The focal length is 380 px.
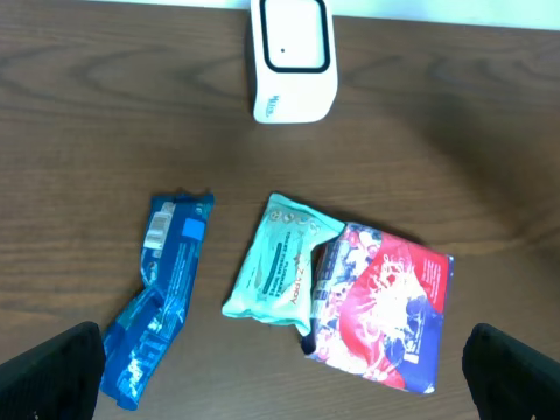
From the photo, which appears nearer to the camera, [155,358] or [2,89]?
[155,358]

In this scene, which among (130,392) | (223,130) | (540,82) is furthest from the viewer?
(540,82)

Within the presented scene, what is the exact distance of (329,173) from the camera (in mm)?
430

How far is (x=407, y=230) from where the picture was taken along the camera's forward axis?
0.431 metres

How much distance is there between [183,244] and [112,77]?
208mm

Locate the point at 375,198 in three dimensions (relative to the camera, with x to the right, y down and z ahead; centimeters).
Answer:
(10.9, -1.3, 43.4)

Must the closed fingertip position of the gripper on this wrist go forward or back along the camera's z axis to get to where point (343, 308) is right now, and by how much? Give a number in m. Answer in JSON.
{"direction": "forward", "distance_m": 0.229}

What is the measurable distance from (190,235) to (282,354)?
140mm

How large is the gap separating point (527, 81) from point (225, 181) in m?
0.494

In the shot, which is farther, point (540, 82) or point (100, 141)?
point (540, 82)

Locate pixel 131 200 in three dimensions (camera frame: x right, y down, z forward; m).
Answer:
(-0.143, -0.010, 0.365)

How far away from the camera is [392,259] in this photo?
13.78 inches

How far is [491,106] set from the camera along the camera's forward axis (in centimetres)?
53.1

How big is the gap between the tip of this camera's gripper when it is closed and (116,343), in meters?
0.252

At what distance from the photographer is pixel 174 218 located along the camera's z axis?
0.336 meters

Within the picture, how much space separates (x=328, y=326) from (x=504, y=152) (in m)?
0.369

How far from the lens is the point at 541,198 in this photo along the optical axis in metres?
0.498

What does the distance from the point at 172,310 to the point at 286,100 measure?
230 mm

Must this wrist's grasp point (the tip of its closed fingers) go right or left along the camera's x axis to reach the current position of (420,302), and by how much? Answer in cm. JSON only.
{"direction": "right", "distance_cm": 12.7}

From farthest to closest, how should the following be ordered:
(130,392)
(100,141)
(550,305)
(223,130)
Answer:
(550,305) > (223,130) > (100,141) > (130,392)

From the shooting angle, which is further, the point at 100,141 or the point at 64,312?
the point at 100,141

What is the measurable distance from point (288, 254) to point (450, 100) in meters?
0.338

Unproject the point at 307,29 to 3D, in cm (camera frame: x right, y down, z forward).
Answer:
(2.8, -18.4, 38.6)

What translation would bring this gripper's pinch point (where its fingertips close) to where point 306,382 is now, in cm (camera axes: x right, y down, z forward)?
(2.5, 12.6, 25.5)

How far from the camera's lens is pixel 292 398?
0.343 metres

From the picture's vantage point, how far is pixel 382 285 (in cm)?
33.8

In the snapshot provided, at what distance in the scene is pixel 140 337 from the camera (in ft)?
0.988
